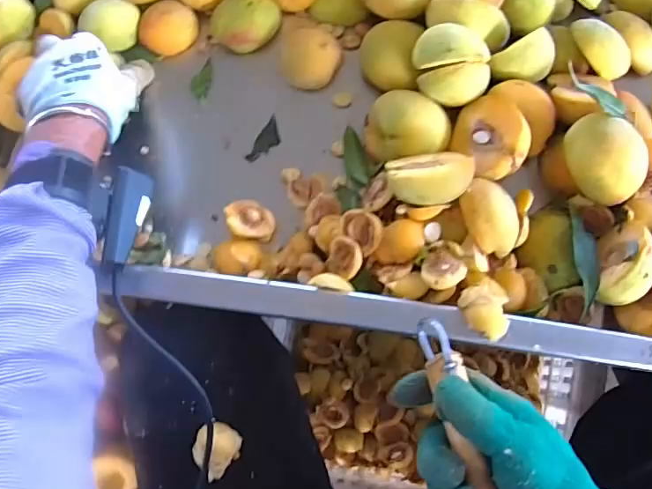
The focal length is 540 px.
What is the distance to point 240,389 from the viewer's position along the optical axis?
0.38 metres

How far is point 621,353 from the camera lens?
1.093ft

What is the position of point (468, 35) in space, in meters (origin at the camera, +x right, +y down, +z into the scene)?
(0.106, -0.151, 0.363)

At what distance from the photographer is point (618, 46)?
0.38m

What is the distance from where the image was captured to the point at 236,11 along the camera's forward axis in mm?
430

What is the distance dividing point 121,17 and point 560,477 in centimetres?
47.7

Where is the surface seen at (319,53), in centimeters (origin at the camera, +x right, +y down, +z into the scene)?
(-0.1, -15.5, 42.1)

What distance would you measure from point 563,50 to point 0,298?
1.448 ft

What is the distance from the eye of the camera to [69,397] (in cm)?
24.3

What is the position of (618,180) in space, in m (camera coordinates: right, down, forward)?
(0.215, -0.052, 0.353)

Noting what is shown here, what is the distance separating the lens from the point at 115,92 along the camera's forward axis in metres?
0.37

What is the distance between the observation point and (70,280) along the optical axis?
0.28m

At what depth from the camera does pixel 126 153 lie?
1.498 feet

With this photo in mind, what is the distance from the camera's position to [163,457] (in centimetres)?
36.0
